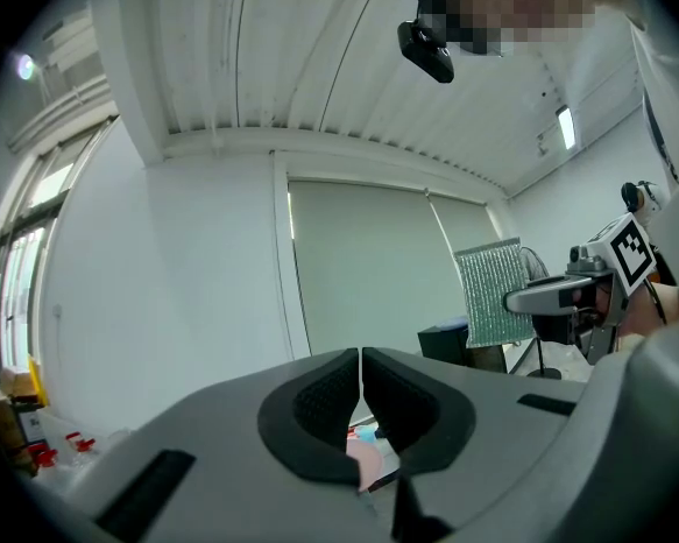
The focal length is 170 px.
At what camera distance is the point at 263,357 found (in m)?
0.908

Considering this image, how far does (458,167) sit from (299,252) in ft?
9.351

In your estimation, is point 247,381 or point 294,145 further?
point 294,145

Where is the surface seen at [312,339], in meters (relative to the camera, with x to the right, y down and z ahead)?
(-0.193, 0.481, 1.201)

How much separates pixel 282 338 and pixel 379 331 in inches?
29.84

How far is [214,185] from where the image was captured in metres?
1.126

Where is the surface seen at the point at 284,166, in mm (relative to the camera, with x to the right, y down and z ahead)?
(-487, -902, 1352)

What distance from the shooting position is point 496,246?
171 mm

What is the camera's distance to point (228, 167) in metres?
1.204

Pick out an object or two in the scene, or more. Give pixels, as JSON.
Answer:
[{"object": "pink plate", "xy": [365, 456]}]

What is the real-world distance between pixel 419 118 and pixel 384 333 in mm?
2183

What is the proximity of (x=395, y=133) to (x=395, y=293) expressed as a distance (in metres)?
1.740

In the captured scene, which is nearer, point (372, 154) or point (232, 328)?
point (232, 328)

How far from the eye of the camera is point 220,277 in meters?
0.978

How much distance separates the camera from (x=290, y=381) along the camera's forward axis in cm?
6.7

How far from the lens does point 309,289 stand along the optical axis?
1308 mm

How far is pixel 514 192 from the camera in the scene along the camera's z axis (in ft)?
9.139

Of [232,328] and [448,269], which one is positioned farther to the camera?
[448,269]
